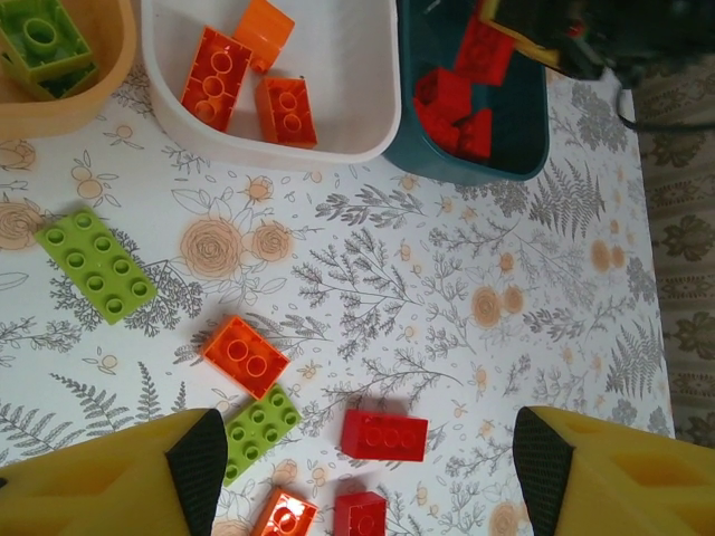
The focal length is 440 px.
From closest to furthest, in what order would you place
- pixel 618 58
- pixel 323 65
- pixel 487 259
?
pixel 618 58 → pixel 323 65 → pixel 487 259

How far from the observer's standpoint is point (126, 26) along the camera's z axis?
8.35 inches

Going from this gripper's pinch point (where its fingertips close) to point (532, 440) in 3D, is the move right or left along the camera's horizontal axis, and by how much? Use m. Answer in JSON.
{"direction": "right", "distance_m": 0.032}

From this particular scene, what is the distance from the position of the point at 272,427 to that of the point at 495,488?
237mm

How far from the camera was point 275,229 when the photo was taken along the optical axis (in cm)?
31.4

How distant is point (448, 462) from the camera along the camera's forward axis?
37.4 cm

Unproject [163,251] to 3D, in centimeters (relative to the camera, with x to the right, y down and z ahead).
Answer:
(-12.4, -1.1, 27.3)

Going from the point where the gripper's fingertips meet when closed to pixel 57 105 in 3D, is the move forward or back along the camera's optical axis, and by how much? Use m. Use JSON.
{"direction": "forward", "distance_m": 0.101}

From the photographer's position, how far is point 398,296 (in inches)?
14.38

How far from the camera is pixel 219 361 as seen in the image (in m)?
0.264

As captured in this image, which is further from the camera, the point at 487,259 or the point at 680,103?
the point at 680,103

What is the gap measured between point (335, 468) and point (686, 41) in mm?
342

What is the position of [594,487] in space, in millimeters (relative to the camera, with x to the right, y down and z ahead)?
(34, 32, 63)

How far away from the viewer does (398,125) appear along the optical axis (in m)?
0.299

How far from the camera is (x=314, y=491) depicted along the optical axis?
0.307 meters

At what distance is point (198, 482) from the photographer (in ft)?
0.264

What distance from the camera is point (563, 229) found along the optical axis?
1.643 feet

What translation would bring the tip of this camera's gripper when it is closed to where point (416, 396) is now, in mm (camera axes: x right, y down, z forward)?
(44, 73, 270)

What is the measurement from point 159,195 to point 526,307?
1.176ft

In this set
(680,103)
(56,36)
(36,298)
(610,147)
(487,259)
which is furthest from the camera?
(680,103)

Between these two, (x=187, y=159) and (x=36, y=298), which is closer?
(x=36, y=298)

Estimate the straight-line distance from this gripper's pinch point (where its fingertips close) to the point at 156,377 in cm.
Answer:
21.3

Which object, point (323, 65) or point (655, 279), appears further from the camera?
point (655, 279)

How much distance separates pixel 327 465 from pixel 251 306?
5.06 inches

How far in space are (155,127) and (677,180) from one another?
70.4 centimetres

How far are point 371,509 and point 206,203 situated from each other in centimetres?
24.0

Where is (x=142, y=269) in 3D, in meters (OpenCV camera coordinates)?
(-0.134, 0.001, 0.265)
